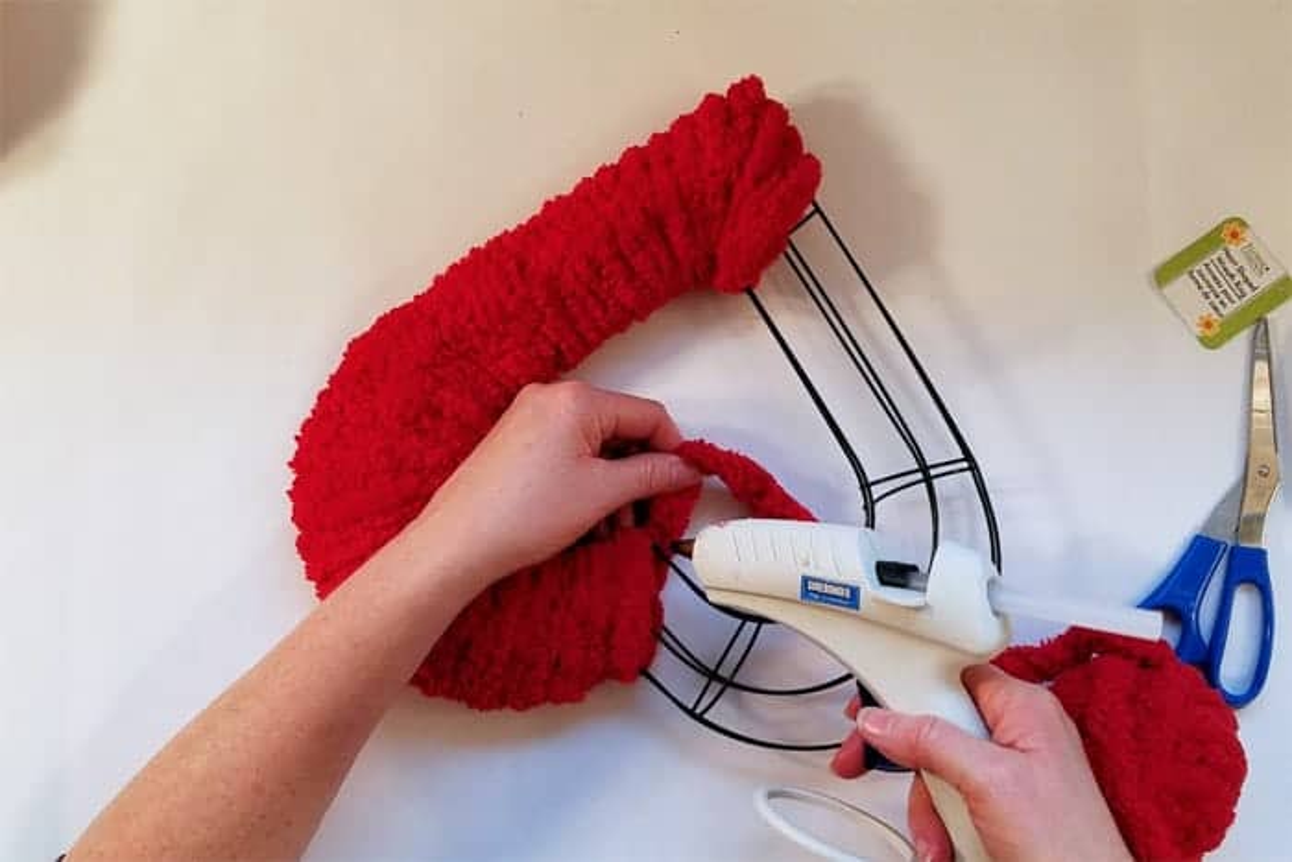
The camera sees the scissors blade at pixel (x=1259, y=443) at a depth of 0.855 meters.
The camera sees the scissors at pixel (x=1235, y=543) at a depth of 0.845 meters.
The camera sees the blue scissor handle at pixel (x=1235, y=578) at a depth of 0.839 meters.
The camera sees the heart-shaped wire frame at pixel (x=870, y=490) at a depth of 0.852 meters.
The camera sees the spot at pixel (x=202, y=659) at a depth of 0.844 meters.
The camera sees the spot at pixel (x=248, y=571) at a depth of 0.853 meters.
